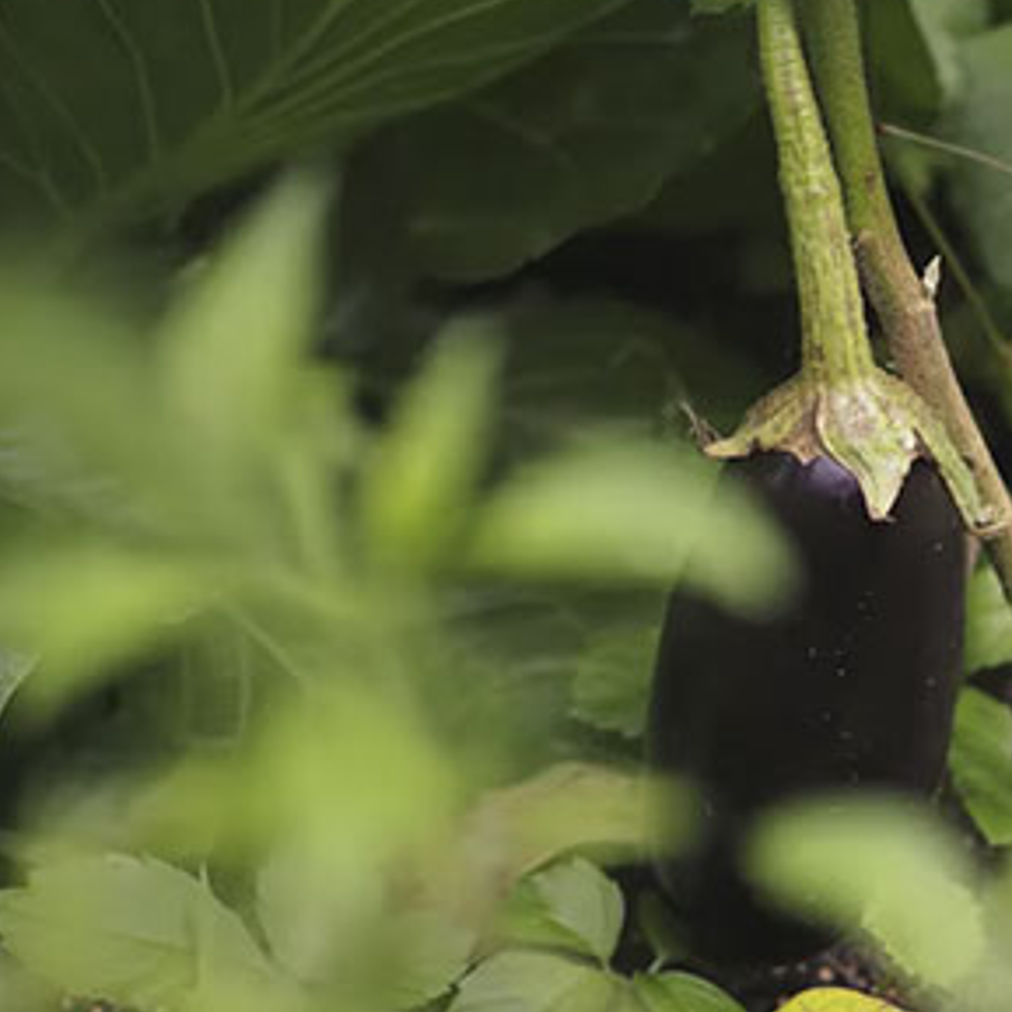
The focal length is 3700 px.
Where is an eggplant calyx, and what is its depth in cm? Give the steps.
Position in the image: (859, 435)
Endpoints: (751, 407), (996, 520)
Apparent size = √((996 − 751)² + (520 − 407)²) = 270 px
Real size ≈ 6.4 cm
Depth = focal length × real size / apparent size = 3700 × 6.4 / 270 = 87.7 cm
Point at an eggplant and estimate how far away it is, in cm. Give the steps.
Position in the image: (807, 684)
Endpoints: (695, 954), (915, 463)
Apparent size = √((915 − 695)² + (954 − 463)²) = 538 px
Real size ≈ 13.8 cm
Depth = focal length × real size / apparent size = 3700 × 13.8 / 538 = 94.9 cm
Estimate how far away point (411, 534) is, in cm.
73.6
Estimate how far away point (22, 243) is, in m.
1.129
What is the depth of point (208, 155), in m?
1.122
